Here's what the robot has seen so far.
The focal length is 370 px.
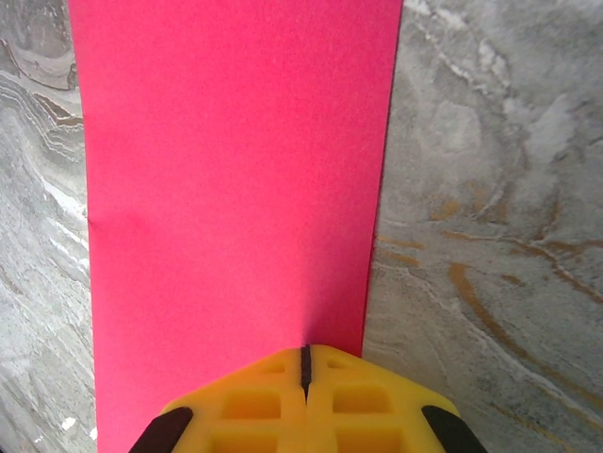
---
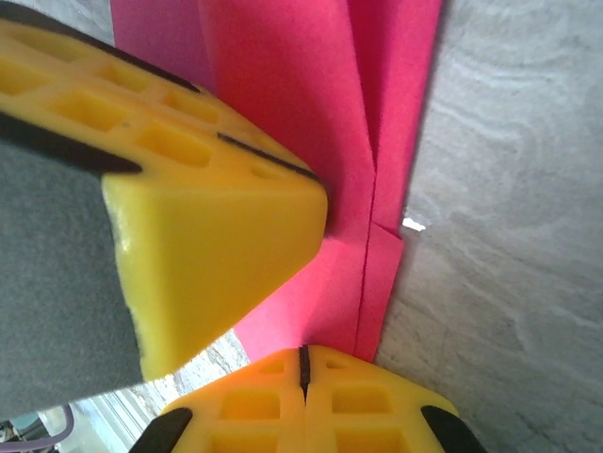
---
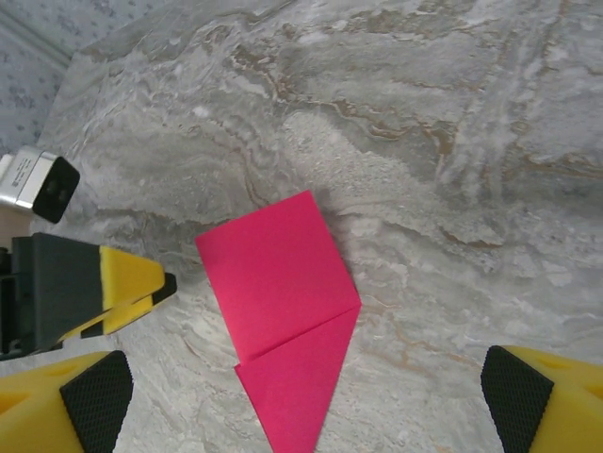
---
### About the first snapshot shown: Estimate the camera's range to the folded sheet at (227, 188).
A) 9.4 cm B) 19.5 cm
A)

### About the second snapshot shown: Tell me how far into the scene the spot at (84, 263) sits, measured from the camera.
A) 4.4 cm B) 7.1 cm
A)

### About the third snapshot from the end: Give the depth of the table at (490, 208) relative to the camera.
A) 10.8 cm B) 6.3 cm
B)

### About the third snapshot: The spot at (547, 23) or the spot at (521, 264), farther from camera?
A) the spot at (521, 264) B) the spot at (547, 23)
B)

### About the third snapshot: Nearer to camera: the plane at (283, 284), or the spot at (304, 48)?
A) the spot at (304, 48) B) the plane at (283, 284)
B)

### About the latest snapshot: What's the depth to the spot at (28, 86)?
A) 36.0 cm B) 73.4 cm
B)

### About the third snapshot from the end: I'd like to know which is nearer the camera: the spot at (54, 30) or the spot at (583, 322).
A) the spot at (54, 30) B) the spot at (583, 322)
B)

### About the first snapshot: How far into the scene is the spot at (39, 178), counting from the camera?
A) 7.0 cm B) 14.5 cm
B)

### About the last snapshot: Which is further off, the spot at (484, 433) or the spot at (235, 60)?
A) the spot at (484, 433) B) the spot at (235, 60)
B)

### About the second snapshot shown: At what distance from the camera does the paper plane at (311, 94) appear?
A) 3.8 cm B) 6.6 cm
B)

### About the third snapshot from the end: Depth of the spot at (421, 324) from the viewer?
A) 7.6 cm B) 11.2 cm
A)

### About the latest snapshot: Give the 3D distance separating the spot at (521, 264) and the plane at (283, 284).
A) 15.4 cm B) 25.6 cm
A)

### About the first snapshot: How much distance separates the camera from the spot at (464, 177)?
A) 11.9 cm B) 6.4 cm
B)

